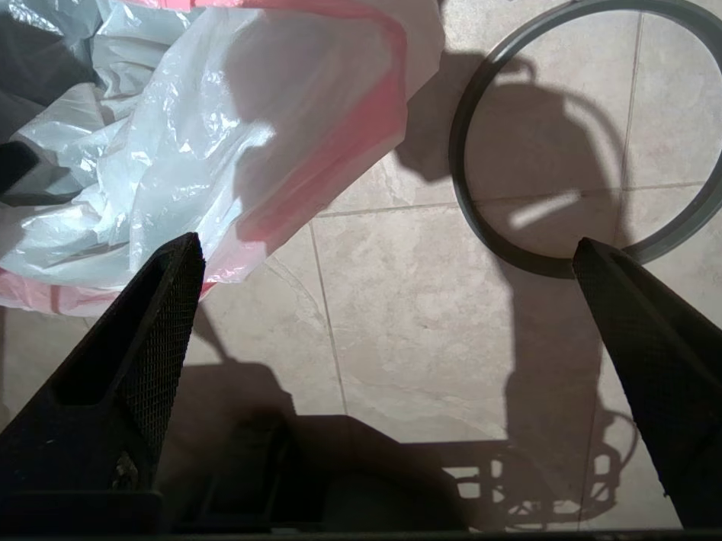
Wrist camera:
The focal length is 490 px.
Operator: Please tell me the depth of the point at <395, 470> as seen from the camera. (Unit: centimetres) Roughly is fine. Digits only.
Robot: 66
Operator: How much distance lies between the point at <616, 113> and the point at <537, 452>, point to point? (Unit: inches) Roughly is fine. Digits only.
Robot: 16
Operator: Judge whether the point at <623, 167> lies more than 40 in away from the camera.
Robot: No
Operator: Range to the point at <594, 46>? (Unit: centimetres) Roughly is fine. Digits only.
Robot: 40
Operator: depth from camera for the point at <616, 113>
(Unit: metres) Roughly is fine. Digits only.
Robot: 0.42
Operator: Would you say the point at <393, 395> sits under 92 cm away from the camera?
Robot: Yes
